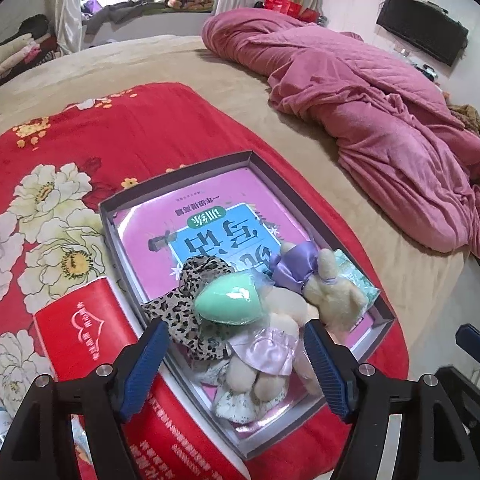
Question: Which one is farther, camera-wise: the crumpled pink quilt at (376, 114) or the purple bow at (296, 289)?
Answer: The crumpled pink quilt

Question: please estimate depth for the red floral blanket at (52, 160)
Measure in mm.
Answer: ~283mm

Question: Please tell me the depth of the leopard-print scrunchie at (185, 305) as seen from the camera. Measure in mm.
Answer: ~187mm

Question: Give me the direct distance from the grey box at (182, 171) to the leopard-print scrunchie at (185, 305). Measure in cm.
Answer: ~17.9cm

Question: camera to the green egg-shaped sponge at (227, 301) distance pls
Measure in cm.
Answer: ~16.8cm

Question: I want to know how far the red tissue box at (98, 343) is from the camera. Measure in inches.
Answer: ~4.8in

